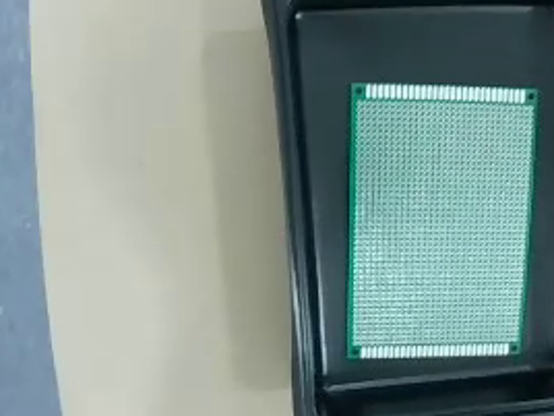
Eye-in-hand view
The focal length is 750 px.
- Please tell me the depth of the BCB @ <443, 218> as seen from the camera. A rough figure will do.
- around 0.31 metres
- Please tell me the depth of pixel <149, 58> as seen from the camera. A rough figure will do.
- around 0.30 metres
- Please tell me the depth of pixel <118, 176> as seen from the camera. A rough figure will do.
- around 0.31 metres
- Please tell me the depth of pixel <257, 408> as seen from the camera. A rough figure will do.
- around 0.33 metres
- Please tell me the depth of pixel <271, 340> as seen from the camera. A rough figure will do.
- around 0.32 metres
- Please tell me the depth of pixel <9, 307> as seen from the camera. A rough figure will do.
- around 1.21 metres
